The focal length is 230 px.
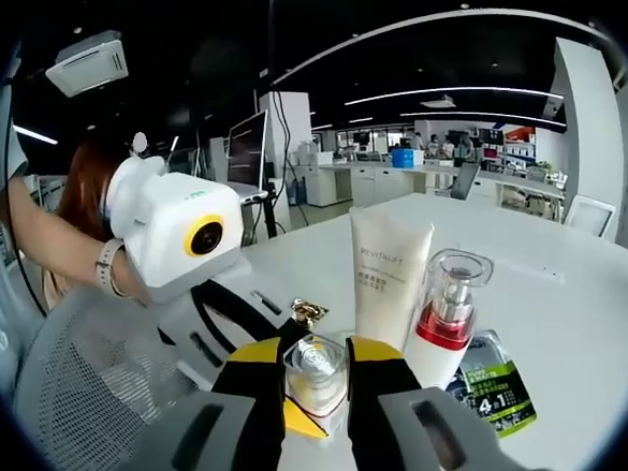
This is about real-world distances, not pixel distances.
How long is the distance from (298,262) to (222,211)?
15.17 inches

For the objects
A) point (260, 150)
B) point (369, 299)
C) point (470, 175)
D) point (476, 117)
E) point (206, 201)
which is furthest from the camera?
point (476, 117)

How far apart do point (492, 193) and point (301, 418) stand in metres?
2.442

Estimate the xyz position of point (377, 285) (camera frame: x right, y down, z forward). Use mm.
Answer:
(42, 34, 144)

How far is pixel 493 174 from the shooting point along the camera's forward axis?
6.782 ft

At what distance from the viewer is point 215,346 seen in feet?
0.377

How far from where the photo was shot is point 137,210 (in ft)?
0.319

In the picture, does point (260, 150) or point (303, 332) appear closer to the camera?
point (303, 332)

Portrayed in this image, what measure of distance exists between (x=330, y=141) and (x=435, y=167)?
314.5cm

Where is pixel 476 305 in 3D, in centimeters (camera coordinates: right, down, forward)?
(25.6, 11.0, 27.9)

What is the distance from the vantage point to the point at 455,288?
10.3cm

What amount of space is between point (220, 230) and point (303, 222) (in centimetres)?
303.7

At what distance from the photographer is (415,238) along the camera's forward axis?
119 millimetres

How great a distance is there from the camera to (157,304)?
4.32 inches

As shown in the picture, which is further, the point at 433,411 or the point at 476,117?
the point at 476,117

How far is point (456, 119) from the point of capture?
13.736ft

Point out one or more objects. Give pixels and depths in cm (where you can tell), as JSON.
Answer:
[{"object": "small bottle", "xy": [316, 371], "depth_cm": 9.6}, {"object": "green-black sachet", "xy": [496, 385]}, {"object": "red-banded pump bottle", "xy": [447, 312], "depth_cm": 10.9}, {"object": "white tube", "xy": [385, 274], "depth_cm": 13.8}]

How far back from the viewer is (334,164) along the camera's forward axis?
3532mm
